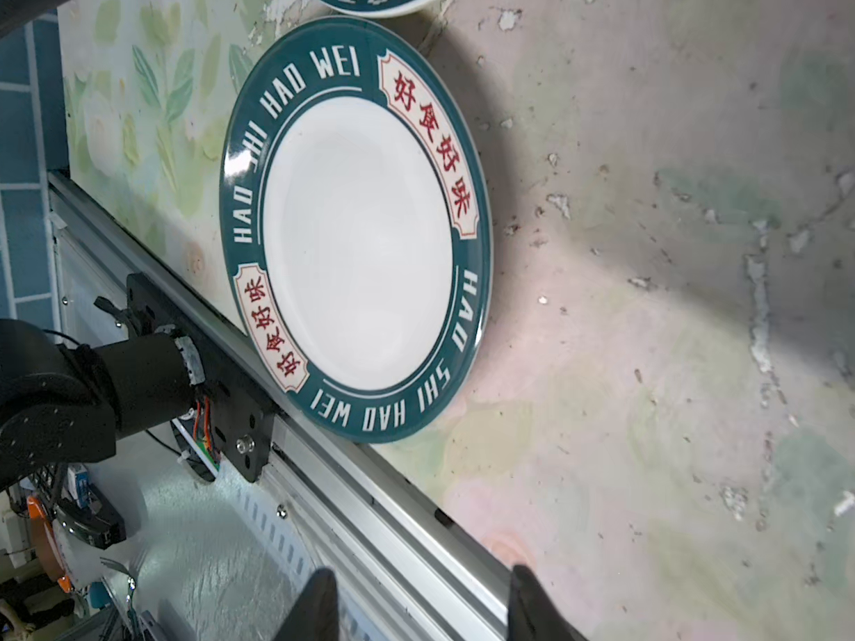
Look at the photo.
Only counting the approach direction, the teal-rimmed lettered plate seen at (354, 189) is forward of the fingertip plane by 168 mm.
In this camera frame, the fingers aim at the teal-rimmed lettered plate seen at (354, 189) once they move up.
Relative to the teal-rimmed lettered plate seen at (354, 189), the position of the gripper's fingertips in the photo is lower.
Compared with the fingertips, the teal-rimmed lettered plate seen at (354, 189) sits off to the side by 25 mm left.
